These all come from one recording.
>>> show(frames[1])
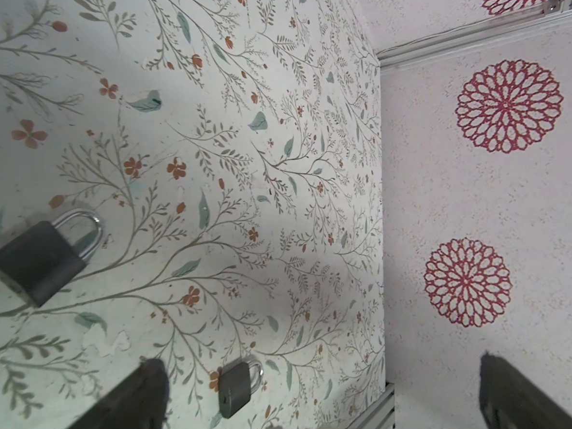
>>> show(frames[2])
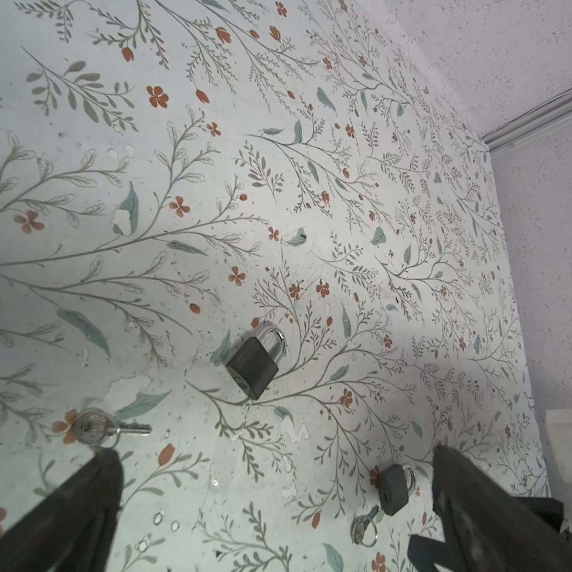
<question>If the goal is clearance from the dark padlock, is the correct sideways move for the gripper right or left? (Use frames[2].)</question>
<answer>left</answer>
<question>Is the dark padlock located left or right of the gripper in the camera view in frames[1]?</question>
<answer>left</answer>
